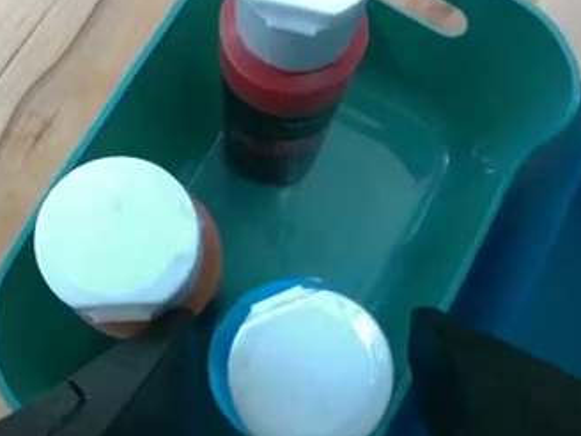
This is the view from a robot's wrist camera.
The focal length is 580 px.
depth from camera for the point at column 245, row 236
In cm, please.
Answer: The point at column 245, row 236 sits about 19.4 cm away.
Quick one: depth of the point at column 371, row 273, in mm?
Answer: Roughly 196 mm from the viewpoint.
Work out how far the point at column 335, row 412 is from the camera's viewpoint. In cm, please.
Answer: Depth: 8.8 cm.
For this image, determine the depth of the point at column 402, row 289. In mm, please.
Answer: It's about 190 mm away.
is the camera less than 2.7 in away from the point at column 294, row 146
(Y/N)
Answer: N
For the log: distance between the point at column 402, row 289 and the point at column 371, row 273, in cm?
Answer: About 1.2 cm, straight-line.
